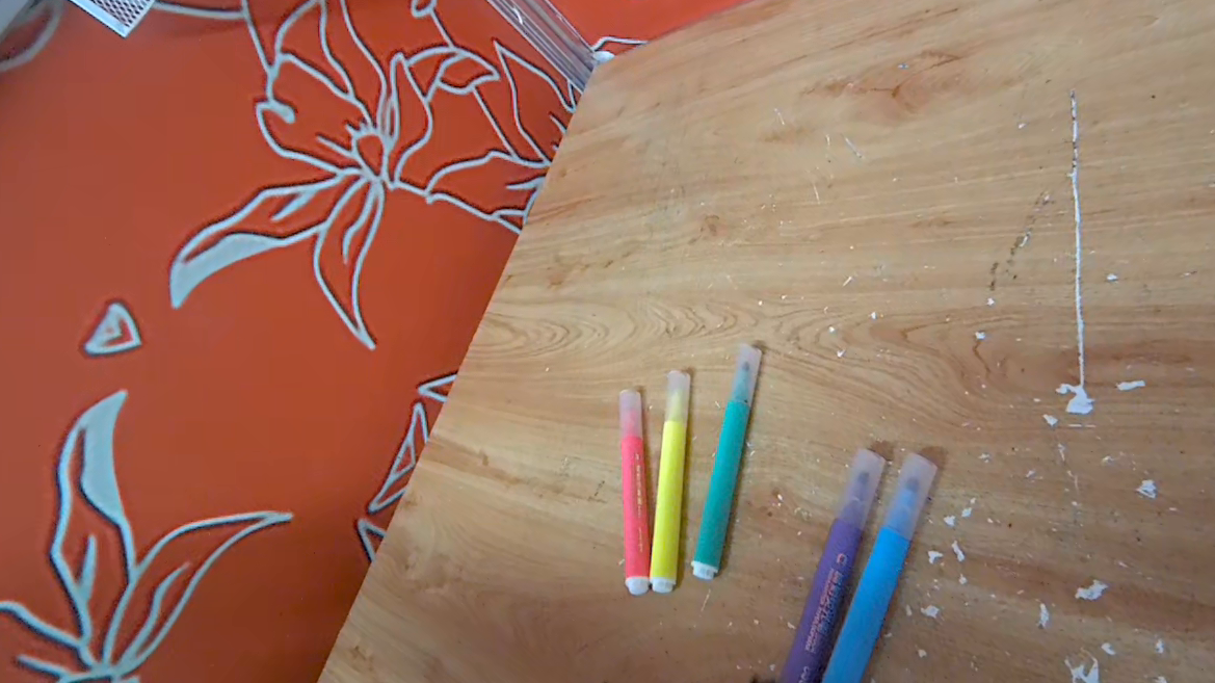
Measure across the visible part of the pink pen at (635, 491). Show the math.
Physical size ≈ 13.5 cm
Edges: (632, 390), (638, 593)
Size in pixels = sqrt((638 - 632)^2 + (593 - 390)^2) = 203 px
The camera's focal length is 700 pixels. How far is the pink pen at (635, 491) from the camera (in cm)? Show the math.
Depth = focal length * physical size / size in pixels = 700 * 13.5 / 203 = 46.6 cm
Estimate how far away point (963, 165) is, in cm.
41.5
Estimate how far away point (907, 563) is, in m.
0.329
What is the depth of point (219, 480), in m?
0.603
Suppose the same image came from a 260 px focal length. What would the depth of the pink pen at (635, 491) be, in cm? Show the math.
Depth = focal length * physical size / size in pixels = 260 * 13.5 / 203 = 17.3 cm
